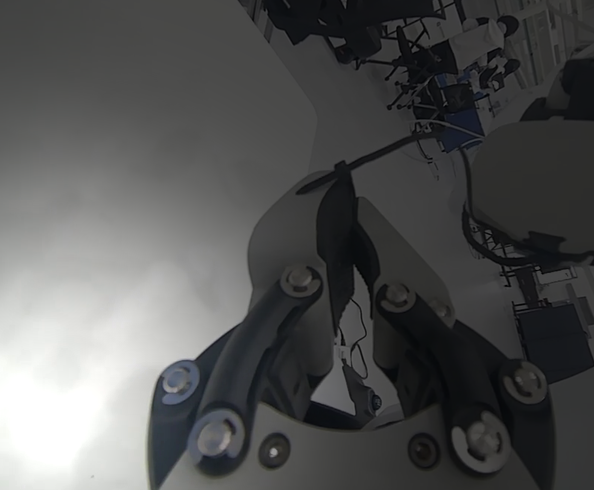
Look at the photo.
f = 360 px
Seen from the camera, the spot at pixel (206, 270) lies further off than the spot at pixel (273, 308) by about 27 centimetres.
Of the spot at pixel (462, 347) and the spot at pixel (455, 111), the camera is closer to the spot at pixel (462, 347).
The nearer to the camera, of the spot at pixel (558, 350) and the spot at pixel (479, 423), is the spot at pixel (479, 423).
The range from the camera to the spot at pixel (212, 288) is 36 centimetres.
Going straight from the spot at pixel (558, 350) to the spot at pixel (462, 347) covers 731 centimetres.
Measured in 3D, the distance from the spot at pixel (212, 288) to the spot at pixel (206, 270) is 2 centimetres.
